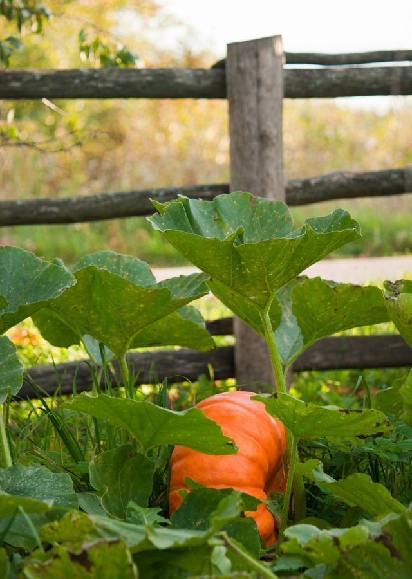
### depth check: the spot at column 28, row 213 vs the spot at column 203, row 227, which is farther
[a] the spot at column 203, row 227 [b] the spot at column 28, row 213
[b] the spot at column 28, row 213

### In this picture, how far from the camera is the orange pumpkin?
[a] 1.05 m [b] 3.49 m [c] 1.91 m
[c] 1.91 m

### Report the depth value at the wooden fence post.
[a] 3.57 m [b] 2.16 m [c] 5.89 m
[a] 3.57 m

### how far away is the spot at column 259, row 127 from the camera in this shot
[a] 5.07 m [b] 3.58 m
[b] 3.58 m

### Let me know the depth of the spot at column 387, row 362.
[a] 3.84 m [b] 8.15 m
[a] 3.84 m

